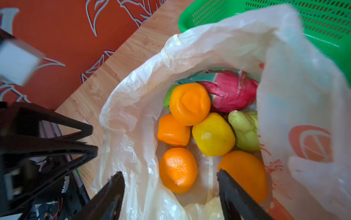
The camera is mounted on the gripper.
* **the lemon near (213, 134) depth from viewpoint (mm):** 209
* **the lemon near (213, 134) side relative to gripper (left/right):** right
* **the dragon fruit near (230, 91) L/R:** right
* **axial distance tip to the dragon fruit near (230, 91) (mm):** 151
